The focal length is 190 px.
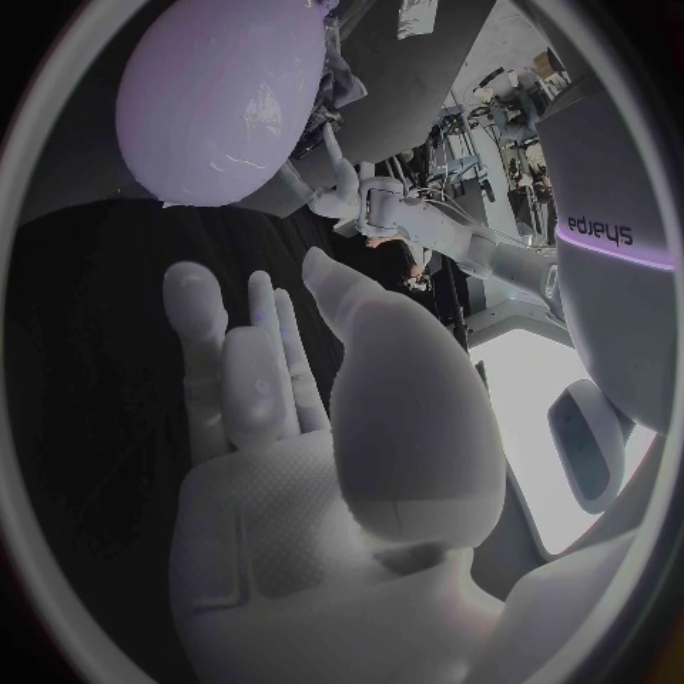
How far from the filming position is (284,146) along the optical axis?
11.6 centimetres

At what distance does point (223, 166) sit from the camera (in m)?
0.095

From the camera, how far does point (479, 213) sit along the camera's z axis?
109.1 cm

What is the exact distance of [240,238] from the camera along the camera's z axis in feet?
2.974

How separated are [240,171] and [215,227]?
2.882 ft

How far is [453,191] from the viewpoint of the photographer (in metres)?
1.133

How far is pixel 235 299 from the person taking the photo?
799 mm

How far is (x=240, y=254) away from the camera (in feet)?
2.916

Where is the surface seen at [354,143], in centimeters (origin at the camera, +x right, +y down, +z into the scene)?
(4.3, -41.5, 39.7)

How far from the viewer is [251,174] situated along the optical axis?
0.389 ft

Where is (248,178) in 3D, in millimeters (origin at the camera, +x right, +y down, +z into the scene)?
(-70, -103, 121)

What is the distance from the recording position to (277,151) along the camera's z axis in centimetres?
11.5

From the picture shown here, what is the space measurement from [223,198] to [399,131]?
1.769 feet

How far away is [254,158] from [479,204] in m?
1.653

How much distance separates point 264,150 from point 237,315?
79.1cm

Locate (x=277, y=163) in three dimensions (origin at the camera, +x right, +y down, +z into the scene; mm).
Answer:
(-50, -118, 127)
